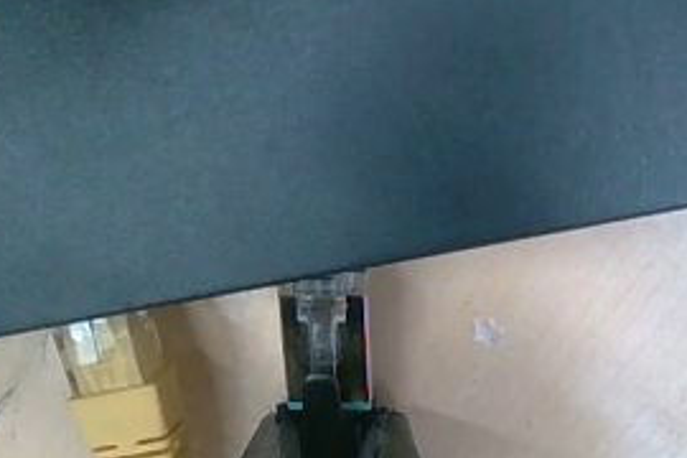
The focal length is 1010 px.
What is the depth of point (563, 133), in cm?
10.6
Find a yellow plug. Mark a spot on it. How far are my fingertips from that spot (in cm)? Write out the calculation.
Where the fingertips would meet: at (340, 435), depth ~ 14.9 cm
Yellow plug: at (120, 372), depth ~ 13.1 cm
Forward = object depth - fingertip depth = 13.1 - 14.9 = -1.8 cm
Right of the fingertips ~ -2.8 cm
Down from the fingertips ~ -1.0 cm
Distance = sqrt(forward**2 + right**2 + down**2) = sqrt((-1.8)**2 + (-2.8)**2 + (-1.0)**2) = 3.5 cm
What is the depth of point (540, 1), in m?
0.10
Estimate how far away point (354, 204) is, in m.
0.11
